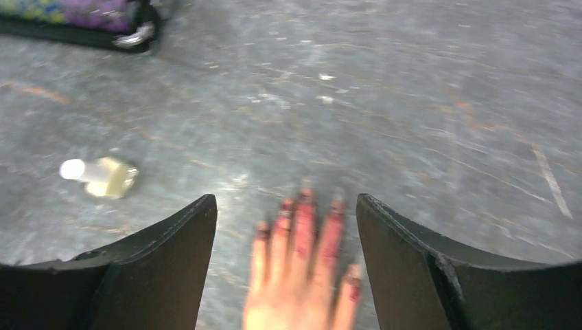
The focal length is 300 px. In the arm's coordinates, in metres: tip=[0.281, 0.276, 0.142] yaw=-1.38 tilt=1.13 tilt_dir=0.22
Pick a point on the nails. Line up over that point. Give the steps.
Nails: at (304, 196)
Spot straight below the gripper: (294, 217)
Offset right in the picture ≈ 0.009 m
Offset up in the picture ≈ 0.018 m
Picture right, in the arm's axes = (cos(yaw), sin(yaw)) = (cos(-1.38), sin(-1.38)) = (0.190, -0.982)
Picture up, in the arm's axes = (-sin(yaw), cos(yaw)) = (0.982, 0.190)
Move = offset right × picture right + offset up × picture up = 0.009 × (0.190, -0.982) + 0.018 × (0.982, 0.190) = (0.019, -0.005) m
New position = tip + move = (0.281, 0.276) + (0.019, -0.005) = (0.300, 0.271) m
Length of the move = √(0.019² + (-0.005)²) = 0.01965 m
Lined up before the move (within 0.02 m)? 0.01965 < 0.02, so yes
